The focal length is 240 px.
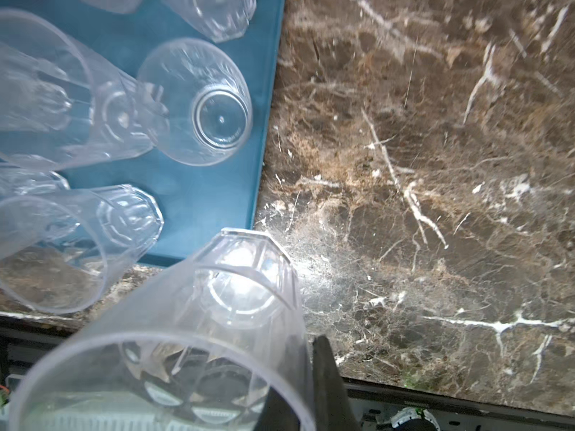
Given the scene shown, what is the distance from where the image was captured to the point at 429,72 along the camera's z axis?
225mm

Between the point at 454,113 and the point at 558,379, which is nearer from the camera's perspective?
the point at 454,113

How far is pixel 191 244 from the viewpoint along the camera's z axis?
272 millimetres

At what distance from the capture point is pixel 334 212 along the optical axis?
0.855 feet

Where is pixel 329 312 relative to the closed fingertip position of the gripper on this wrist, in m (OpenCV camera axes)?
(0.045, 0.059, 0.193)

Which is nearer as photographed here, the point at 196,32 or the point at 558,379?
the point at 196,32

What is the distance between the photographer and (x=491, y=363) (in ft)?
0.959

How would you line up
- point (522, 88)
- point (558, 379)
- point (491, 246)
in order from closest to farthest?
point (522, 88) < point (491, 246) < point (558, 379)

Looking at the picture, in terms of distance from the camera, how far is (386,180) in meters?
0.250

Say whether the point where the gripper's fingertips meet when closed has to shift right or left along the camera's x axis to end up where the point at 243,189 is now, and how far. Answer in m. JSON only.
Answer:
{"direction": "left", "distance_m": 0.051}

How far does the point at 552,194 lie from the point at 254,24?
1.154 feet

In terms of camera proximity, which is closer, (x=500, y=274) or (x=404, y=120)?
(x=404, y=120)

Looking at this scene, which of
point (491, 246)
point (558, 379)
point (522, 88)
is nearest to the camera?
point (522, 88)

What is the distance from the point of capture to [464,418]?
0.967 ft

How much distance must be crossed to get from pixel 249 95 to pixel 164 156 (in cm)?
10.2

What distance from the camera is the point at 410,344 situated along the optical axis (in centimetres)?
29.2

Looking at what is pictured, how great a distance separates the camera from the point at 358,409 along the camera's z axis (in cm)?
29.9

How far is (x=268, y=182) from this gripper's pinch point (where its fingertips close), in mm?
184

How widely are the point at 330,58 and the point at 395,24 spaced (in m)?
0.067

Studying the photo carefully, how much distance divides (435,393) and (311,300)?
0.211 metres

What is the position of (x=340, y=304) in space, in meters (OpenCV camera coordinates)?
(0.065, 0.099, 0.284)

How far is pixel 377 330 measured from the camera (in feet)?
0.952

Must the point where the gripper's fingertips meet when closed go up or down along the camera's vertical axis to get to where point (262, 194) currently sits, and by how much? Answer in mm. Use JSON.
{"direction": "up", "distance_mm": 71}

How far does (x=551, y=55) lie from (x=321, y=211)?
0.267 metres

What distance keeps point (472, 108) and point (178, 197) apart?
31.2cm

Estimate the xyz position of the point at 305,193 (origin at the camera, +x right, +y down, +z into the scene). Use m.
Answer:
(0.021, -0.022, 0.258)

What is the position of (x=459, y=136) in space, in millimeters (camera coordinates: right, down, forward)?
(179, -77, 236)
